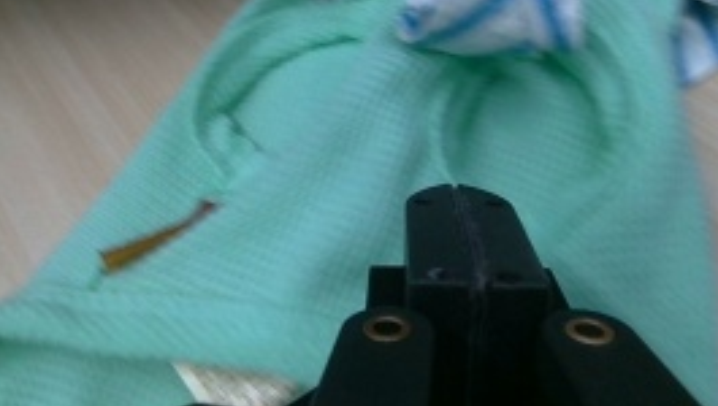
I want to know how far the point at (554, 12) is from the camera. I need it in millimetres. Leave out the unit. 148
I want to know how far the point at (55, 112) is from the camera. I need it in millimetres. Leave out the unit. 196
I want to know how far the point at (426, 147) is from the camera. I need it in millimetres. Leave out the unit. 156
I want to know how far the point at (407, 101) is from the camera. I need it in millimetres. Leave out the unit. 158
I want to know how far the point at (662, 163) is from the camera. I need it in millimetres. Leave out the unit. 143
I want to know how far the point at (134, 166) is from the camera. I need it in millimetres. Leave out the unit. 172
